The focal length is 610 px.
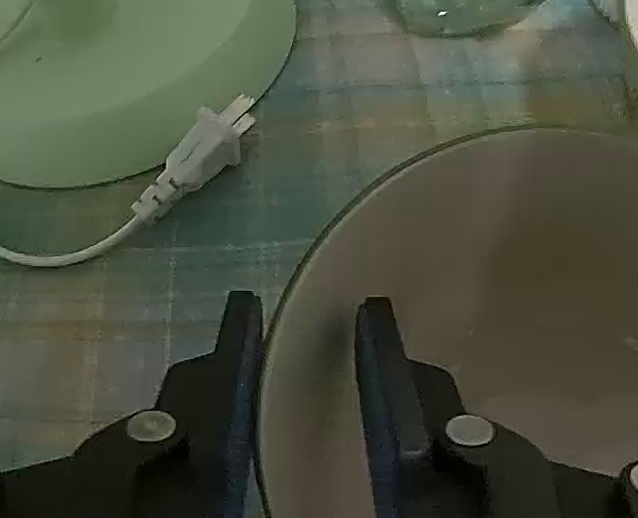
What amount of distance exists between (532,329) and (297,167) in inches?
4.05

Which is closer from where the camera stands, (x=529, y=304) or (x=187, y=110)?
(x=529, y=304)

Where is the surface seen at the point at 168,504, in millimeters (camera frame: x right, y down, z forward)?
(-19, 32, 73)

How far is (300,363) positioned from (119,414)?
0.280 ft

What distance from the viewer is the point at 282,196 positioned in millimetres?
208

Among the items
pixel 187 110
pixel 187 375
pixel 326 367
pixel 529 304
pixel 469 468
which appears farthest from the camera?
pixel 187 110

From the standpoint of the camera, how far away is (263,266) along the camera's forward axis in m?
0.195

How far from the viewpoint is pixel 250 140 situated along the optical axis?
0.725ft

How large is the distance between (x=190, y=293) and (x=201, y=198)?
1.42 inches

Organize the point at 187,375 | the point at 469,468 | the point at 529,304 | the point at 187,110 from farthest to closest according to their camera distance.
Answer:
1. the point at 187,110
2. the point at 529,304
3. the point at 187,375
4. the point at 469,468

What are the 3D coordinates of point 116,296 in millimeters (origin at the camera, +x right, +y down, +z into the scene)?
(-65, 13, 190)

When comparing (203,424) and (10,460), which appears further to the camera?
(10,460)

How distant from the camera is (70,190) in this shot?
0.688 ft

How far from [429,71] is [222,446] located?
19.3cm

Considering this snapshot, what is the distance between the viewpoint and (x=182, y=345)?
182 millimetres

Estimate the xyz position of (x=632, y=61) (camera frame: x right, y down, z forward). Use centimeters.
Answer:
(8.8, -5.2, 14.8)

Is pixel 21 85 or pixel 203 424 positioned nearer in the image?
pixel 203 424

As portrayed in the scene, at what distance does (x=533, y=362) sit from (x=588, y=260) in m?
0.031

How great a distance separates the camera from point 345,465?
0.397ft

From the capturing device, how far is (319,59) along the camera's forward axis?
24.1 cm

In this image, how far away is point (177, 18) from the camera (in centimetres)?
22.8

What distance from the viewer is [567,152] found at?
0.428 ft

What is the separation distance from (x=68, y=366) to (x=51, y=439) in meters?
0.024
